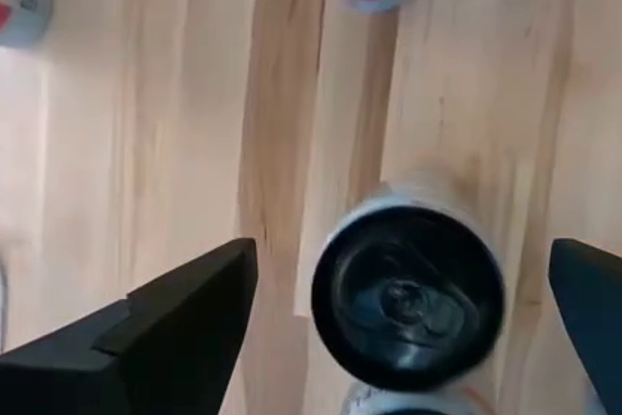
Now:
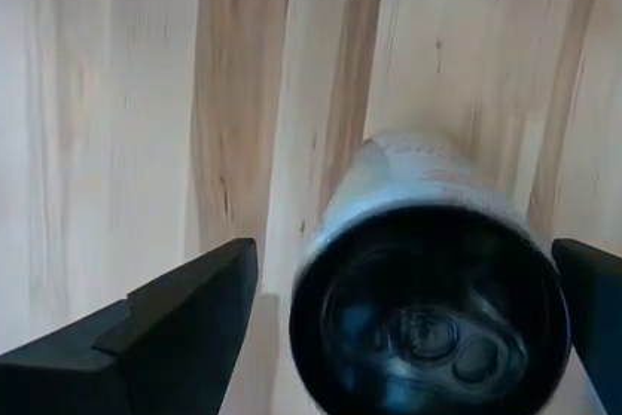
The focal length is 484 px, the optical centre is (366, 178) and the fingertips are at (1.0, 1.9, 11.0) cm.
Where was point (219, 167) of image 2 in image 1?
[261, 209]
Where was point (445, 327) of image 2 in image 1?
[422, 299]
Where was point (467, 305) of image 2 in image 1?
[438, 283]
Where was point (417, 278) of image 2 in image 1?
[402, 264]
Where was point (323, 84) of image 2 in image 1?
[347, 136]
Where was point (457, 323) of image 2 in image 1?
[430, 296]
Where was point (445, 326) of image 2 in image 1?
[422, 298]
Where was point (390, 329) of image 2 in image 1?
[382, 301]
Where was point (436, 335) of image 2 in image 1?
[415, 305]
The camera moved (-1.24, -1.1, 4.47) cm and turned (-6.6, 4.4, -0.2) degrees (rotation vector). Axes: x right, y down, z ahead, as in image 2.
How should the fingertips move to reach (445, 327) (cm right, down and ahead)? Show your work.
In image 1: (422, 299)
Lens distortion: small
Without the rotation = (422, 299) rotated by (6.6, -4.4, 0.2) degrees = (383, 241)
Parallax in y = 241 - 327 = -86 px
Pixels from centre = 241 - 178 = 63 px
Depth = (focal length * move down - pixels from centre * move ahead) / parallax = (484 * (-1.1) - 63 * 4.47) / (-86) = (-532.4 - 281.61) / (-86) = -814.01 / (-86) = 9.5 cm
Right of the camera = (x - centre x) * depth / focal length = (445 - 366) * 9.5 / 484 = 1.6 cm
Down from the camera = (y - centre y) * depth / focal length = (327 - 178) * 9.5 / 484 = 2.9 cm
Offset = (right, down, depth) - fingertips = (1.6, 2.9, 9.5) - (1.0, 1.9, 11.0) = (0.6, 1.0, -1.5) cm
Would the fingertips close on that exact spot? yes
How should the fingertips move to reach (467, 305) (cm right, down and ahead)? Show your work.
In image 1: (438, 283)
Lens distortion: small
Without the rotation = (438, 283) rotated by (6.6, -4.4, 0.2) degrees = (399, 225)
Parallax in y = 225 - 305 = -80 px
Pixels from centre = 225 - 178 = 47 px
Depth = (focal length * move down - pixels from centre * move ahead) / parallax = (484 * (-1.1) - 47 * 4.47) / (-80) = (-532.4 - 210.09) / (-80) = -742.49 / (-80) = 9.3 cm
Right of the camera = (x - centre x) * depth / focal length = (467 - 366) * 9.3 / 484 = 1.9 cm
Down from the camera = (y - centre y) * depth / focal length = (305 - 178) * 9.3 / 484 = 2.4 cm
Offset = (right, down, depth) - fingertips = (1.9, 2.4, 9.3) - (1.0, 1.9, 11.0) = (0.9, 0.5, -1.7) cm
Would the fingertips close on that exact spot? yes
